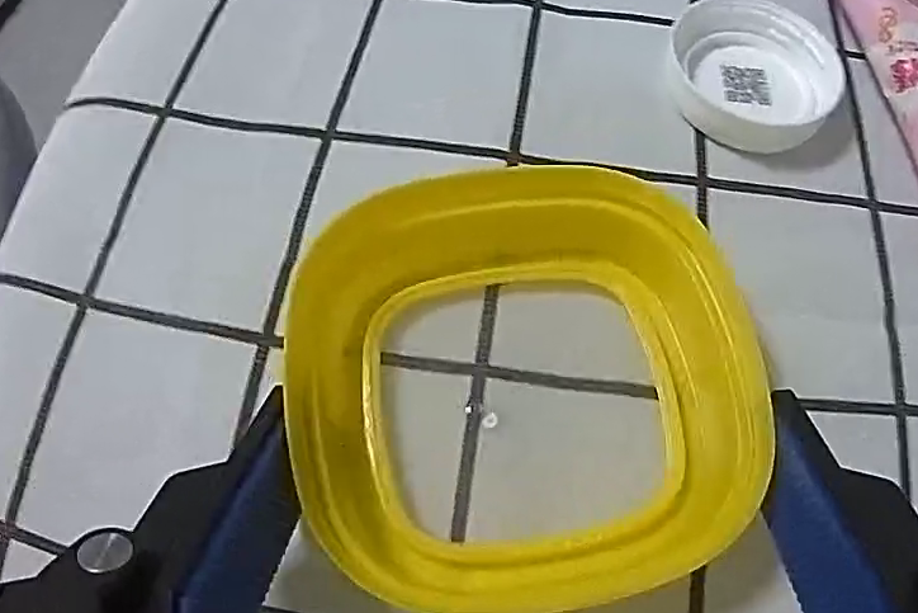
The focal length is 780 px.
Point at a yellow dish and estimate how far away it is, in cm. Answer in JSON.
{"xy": [557, 225], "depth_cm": 13.8}
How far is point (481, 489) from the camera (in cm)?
11.9
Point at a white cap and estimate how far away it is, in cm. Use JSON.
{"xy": [755, 76], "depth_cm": 17.5}
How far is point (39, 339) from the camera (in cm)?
12.6
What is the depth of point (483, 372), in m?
0.13
